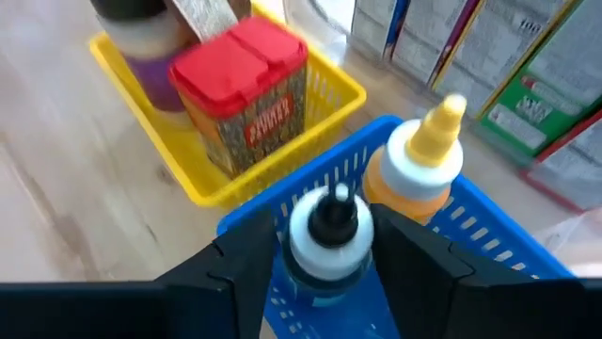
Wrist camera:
Prompt: what move, relative to the hand itself, reaches the small bottle near <415, 166>
In cm, please. Round it.
Response: 3 centimetres to the right; 2 centimetres up; 0 centimetres forward

Prompt: Give the two-axis move, ignoring depth, that centers the gripper on the blue basket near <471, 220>. In cm, please. Round it.
Response: 8 centimetres to the right; 2 centimetres down

Prompt: If the gripper moves 5.4 centimetres in the direction it points, is it still short of the blue basket, or not? (Y/N)
Response: N

Prompt: What's the straight-line gap from fingertip to the dark cap near <333, 217>? In cm, please. Round it.
Response: 3 centimetres

